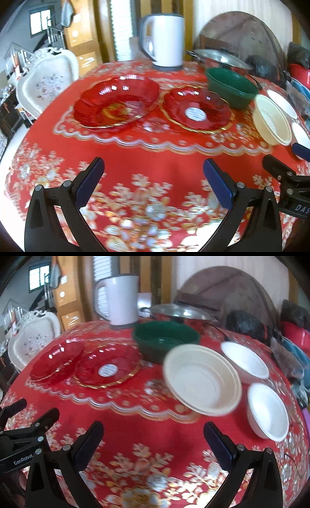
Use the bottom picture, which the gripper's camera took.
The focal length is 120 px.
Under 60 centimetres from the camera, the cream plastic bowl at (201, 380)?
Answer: yes
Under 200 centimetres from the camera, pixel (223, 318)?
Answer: yes
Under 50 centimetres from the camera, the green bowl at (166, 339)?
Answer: yes
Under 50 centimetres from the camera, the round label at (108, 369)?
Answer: yes
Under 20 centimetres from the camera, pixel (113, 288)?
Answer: no
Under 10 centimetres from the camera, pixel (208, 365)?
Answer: no
